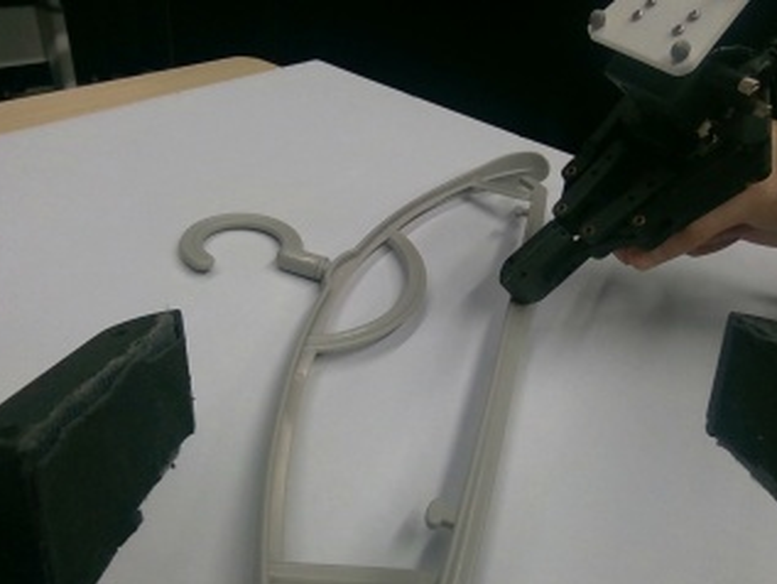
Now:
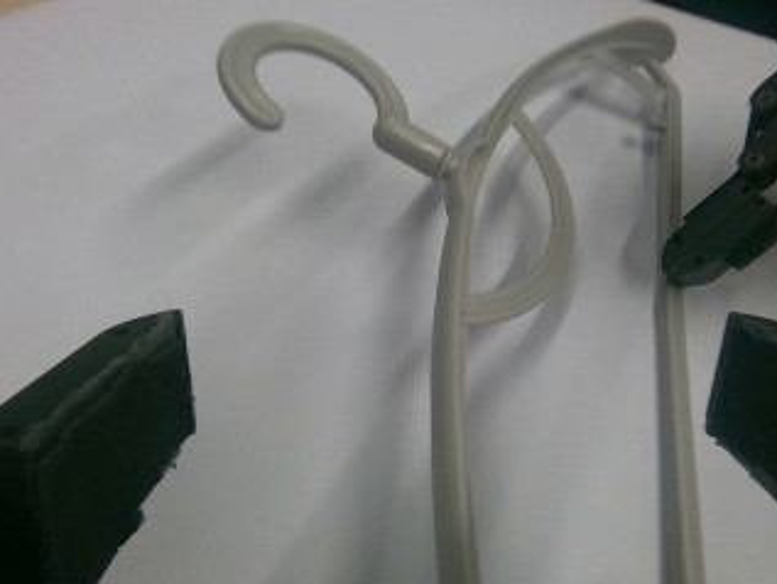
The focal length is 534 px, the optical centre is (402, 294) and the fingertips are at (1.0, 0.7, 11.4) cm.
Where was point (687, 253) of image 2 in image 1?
[515, 269]
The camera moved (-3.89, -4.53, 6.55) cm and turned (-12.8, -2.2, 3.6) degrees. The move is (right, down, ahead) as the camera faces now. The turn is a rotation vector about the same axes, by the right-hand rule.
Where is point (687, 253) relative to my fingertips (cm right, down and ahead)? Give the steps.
In image 1: (515, 269)
Lens distortion: small
With the camera's turn undone = (515, 269) rotated by (12.8, 2.2, -3.6) degrees = (536, 137)
Disparity in x = 536 - 687 = -151 px
Pixels from centre = 536 - 402 = 134 px
Depth = (focal length * move right - pixels from centre * move ahead) / disparity = (534 * (-3.89) - 134 * 6.55) / (-151) = (-2077.26 - 877.7) / (-151) = -2954.96 / (-151) = 19.6 cm
Right of the camera = (x - centre x) * depth / focal length = (687 - 402) * 19.6 / 534 = 10.5 cm
Down from the camera = (y - centre y) * depth / focal length = (253 - 294) * 19.6 / 534 = -1.5 cm
Offset = (right, down, depth) - fingertips = (10.5, -1.5, 19.6) - (1.0, 0.7, 11.4) = (9.5, -2.2, 8.2) cm
Would the fingertips close on that exact spot? no
